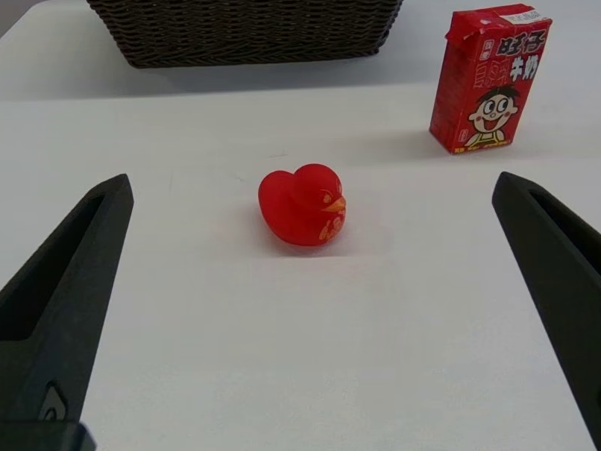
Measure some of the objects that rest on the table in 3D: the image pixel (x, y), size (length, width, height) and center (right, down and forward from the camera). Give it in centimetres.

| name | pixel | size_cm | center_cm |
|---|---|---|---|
| red rubber duck | [306, 206] | [4.9, 3.2, 3.7] | [-0.1, -0.7, 25.4] |

